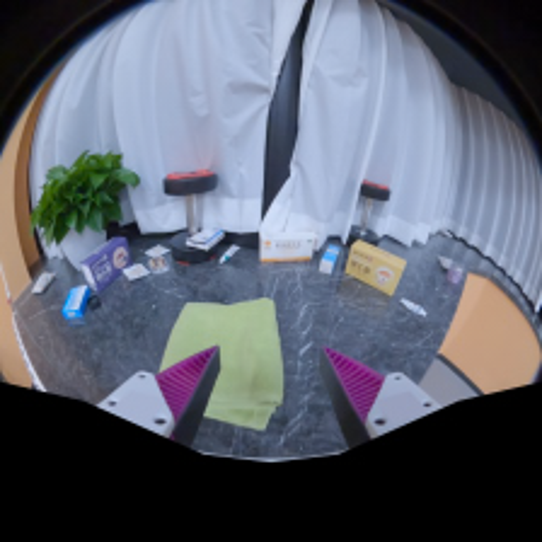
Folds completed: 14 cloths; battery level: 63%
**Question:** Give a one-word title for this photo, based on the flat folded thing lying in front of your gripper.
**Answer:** Cloth

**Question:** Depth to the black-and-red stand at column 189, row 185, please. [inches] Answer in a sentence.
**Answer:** The image puts the black-and-red stand at column 189, row 185 at a depth of 19.7 inches.

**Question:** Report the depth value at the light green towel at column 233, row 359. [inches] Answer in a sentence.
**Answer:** In camera coordinates, the light green towel at column 233, row 359 has a depth of 13.3 inches.

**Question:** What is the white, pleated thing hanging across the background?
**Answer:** A curtain

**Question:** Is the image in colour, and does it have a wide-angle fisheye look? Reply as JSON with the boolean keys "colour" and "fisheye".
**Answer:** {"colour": true, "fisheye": true}

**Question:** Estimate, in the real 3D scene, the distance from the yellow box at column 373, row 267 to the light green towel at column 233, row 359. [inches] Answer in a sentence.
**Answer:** The distance of the yellow box at column 373, row 267 from the light green towel at column 233, row 359 is about 17.8 inches.

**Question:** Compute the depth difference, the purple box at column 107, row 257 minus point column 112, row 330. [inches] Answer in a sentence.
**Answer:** The range offset of the purple box at column 107, row 257 beyond point column 112, row 330 is 4.5 inches.

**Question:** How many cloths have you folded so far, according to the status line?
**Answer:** 14 cloths

